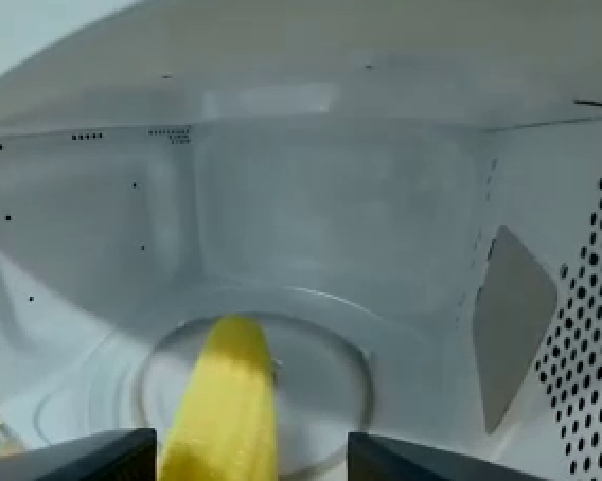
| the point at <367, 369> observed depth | 0.23 metres |
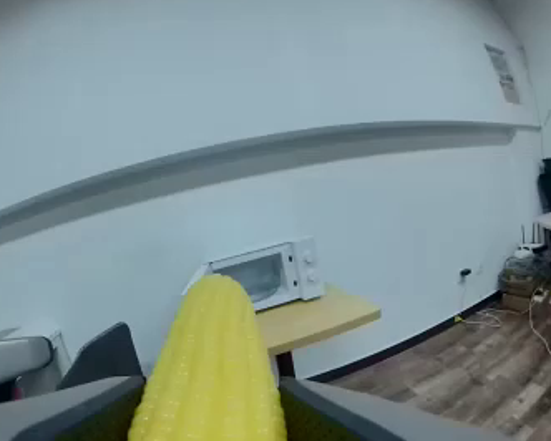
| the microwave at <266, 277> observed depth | 1.19 metres |
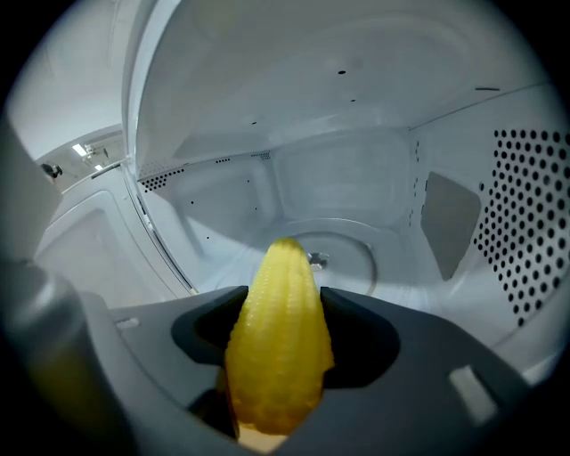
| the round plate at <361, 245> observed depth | 0.20 metres |
